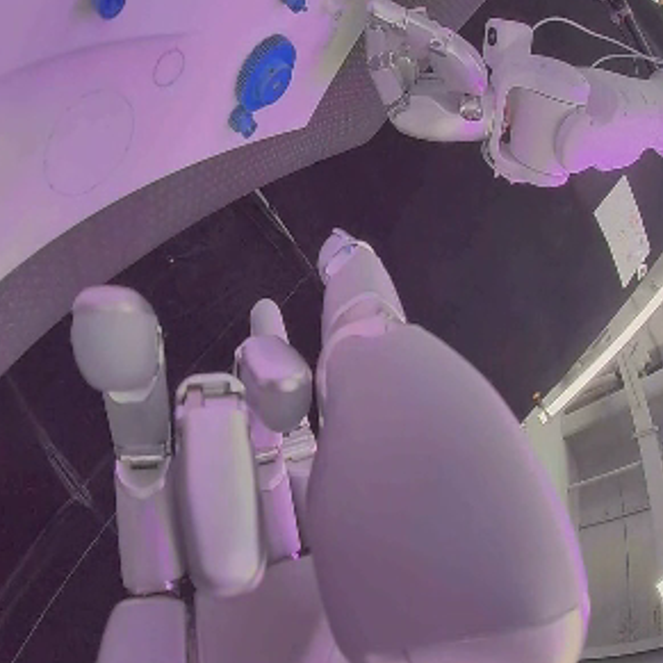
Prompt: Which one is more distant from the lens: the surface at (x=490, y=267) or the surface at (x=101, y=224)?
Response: The farther one is the surface at (x=490, y=267).

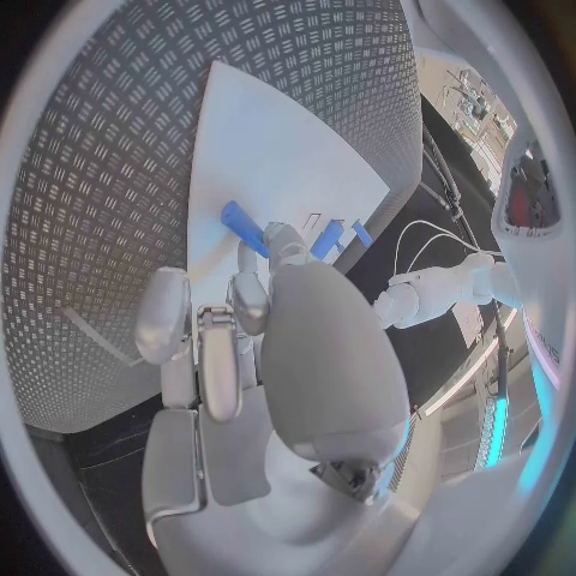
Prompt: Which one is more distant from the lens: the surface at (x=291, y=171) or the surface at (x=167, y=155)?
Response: The farther one is the surface at (x=291, y=171).

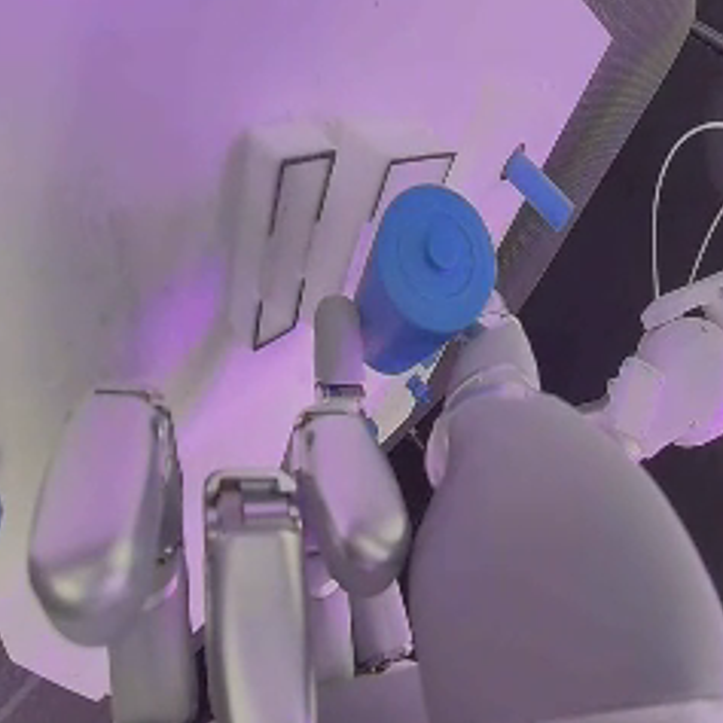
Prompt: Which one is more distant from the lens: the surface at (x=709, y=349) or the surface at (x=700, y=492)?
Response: The farther one is the surface at (x=700, y=492).

